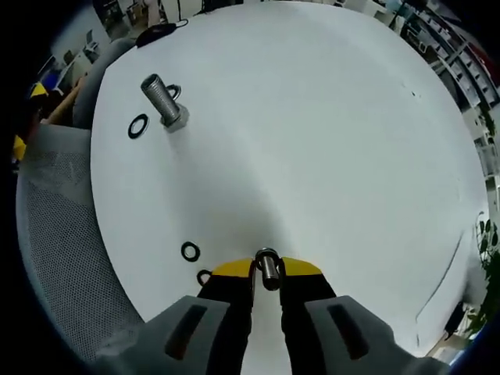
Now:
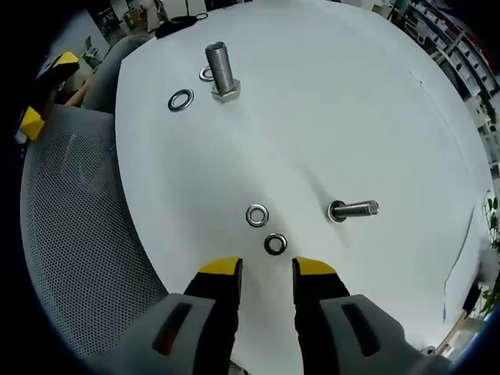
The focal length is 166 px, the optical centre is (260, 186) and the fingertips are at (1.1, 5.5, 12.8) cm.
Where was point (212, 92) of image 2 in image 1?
[160, 121]
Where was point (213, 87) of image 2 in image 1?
[161, 117]
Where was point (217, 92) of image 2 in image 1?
[164, 122]
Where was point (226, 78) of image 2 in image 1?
[169, 109]
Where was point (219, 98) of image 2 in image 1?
[166, 128]
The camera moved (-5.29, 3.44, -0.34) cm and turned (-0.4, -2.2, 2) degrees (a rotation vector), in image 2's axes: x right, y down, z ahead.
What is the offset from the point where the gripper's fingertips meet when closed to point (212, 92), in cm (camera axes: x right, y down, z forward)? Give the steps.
Match in image 1: (160, 121)
Lens distortion: too large to triangulate
Depth by eye ~ 15.4 cm
Right of the camera ~ -5.3 cm
Down from the camera ~ -10.3 cm
Offset = (right, down, depth) - fingertips = (-5.3, -10.3, 15.4) - (1.1, 5.5, 12.8) = (-6.4, -15.8, 2.6) cm
Between the fingers? no
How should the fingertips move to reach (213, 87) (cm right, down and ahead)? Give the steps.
Match in image 1: (161, 117)
Lens distortion: too large to triangulate
Depth by eye ~ 15.2 cm
Right of the camera ~ -5.1 cm
Down from the camera ~ -10.9 cm
Offset = (right, down, depth) - fingertips = (-5.1, -10.9, 15.2) - (1.1, 5.5, 12.8) = (-6.2, -16.4, 2.4) cm
Between the fingers? no
